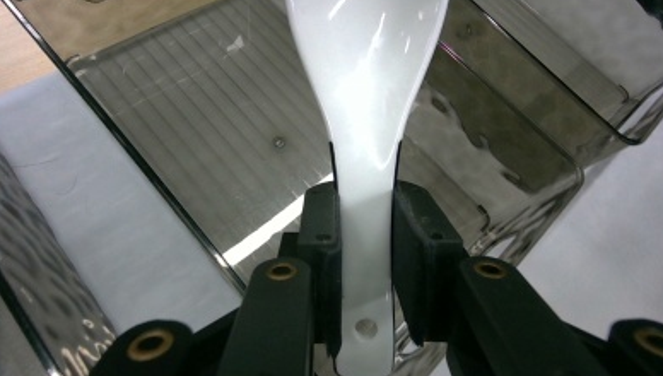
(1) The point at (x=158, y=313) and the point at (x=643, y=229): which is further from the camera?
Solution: the point at (x=643, y=229)
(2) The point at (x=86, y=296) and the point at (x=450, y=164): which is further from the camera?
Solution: the point at (x=450, y=164)
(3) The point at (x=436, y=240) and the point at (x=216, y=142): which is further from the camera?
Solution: the point at (x=216, y=142)
